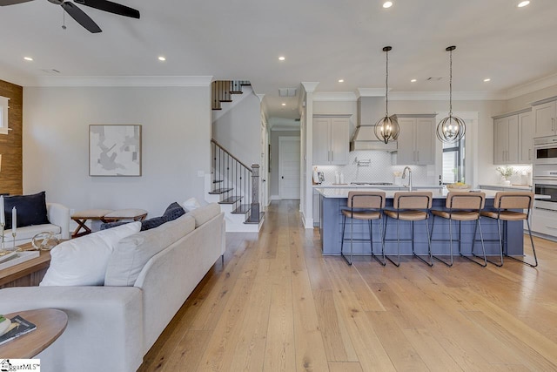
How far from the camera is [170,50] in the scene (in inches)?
159

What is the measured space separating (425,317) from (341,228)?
5.78 feet

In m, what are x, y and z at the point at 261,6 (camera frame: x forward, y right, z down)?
(2.94, -0.19, -2.02)

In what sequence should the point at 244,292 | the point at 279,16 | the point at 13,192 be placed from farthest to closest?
the point at 13,192 > the point at 279,16 > the point at 244,292

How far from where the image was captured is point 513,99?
5.84 m

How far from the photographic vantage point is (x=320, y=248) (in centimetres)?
409

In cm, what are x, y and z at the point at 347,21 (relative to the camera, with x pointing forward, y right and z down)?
(321, 85, -203)

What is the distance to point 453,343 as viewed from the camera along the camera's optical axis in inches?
71.5

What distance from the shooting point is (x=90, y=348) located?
4.12 feet

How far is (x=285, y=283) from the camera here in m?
2.82

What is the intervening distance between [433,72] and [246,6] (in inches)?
148

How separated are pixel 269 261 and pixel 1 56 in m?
5.40

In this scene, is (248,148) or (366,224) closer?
(366,224)

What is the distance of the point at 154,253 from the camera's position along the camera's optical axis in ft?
5.36

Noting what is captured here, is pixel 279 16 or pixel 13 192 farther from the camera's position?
pixel 13 192

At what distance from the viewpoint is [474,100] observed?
607 cm

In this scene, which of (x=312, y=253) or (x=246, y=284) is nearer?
(x=246, y=284)

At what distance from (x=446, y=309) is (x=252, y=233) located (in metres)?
3.39

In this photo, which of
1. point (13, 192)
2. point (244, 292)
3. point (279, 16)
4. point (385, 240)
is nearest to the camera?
point (244, 292)

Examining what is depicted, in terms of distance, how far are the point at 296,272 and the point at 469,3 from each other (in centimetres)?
360

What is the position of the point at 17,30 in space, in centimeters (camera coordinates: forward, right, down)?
(348, -348, -207)

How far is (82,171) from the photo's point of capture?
5277 mm

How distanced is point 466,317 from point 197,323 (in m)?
2.18
